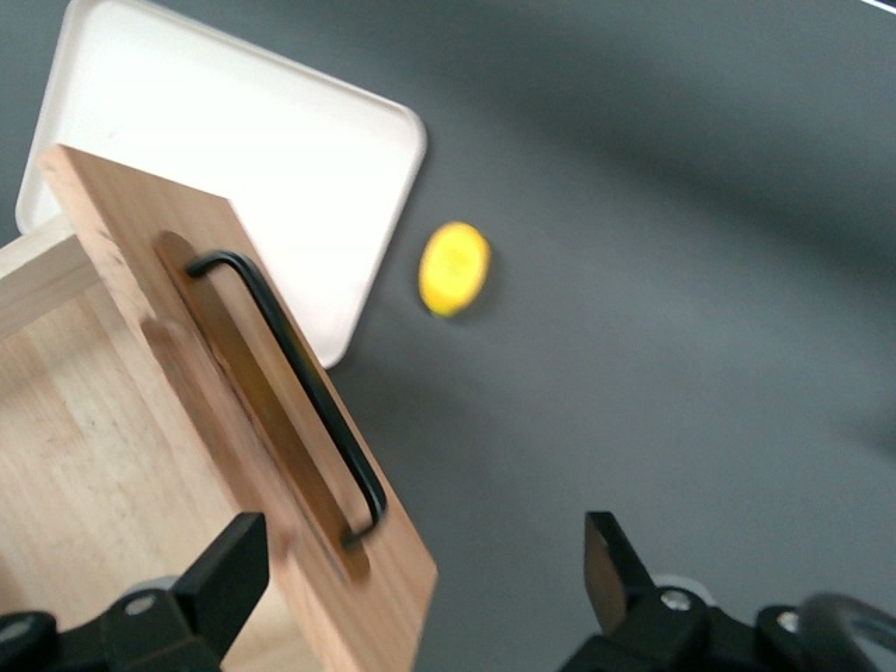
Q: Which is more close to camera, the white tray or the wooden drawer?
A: The wooden drawer is the nearer one.
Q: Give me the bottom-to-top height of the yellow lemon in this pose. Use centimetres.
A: It stands 4.2 cm high.
